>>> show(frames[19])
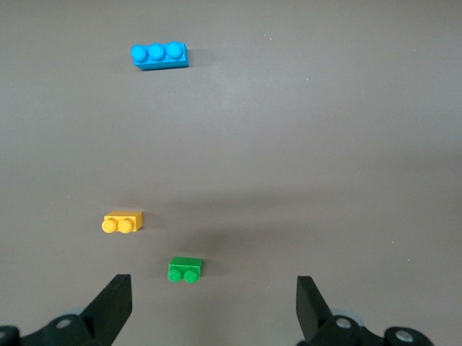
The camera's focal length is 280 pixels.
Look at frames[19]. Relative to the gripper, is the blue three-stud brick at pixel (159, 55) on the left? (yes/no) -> Yes
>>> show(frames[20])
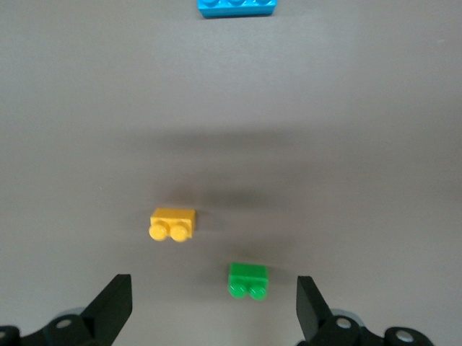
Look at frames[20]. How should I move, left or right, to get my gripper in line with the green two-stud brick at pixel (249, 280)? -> For the green two-stud brick at pixel (249, 280), it's right.
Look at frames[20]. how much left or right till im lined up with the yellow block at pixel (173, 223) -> 8.1 cm left, roughly.
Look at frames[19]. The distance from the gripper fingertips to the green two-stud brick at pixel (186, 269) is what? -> About 41.7 cm straight-line.
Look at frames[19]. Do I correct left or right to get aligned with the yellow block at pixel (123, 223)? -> Left, no doubt.
